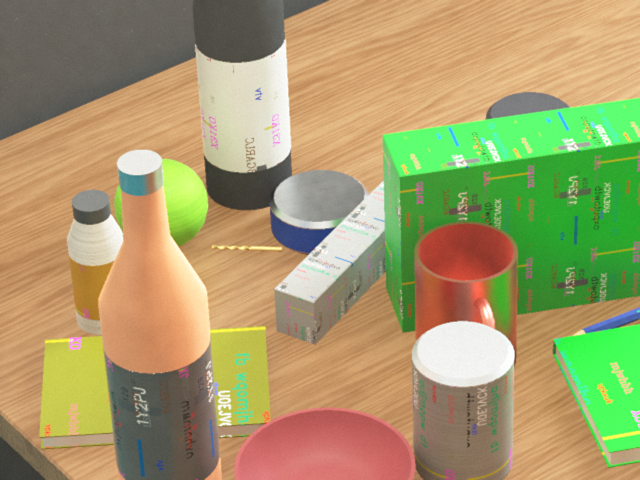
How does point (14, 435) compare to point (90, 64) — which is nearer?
point (14, 435)

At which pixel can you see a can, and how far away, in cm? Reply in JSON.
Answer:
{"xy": [312, 207], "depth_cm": 200.9}

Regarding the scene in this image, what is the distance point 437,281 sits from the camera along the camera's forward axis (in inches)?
71.22

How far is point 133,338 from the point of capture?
5.378ft

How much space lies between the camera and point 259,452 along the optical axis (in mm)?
1781

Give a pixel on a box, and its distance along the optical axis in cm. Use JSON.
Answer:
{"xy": [334, 273], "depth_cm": 191.8}

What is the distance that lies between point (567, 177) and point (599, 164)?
1.06 inches

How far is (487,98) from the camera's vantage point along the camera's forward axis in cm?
220.0

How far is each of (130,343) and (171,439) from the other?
0.292 ft

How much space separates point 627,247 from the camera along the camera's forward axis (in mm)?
1918

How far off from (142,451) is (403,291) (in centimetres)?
29.7

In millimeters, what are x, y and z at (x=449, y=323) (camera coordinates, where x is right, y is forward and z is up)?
(95, 1753, -61)

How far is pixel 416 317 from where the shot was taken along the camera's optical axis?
1.86 meters

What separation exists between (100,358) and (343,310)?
0.20m

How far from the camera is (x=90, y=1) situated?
2189 millimetres

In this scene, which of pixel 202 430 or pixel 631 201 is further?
pixel 631 201

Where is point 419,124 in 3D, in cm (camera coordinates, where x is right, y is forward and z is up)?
(9.0, 216.9, 10.5)

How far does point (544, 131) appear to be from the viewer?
1.88 metres

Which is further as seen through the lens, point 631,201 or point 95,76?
point 95,76
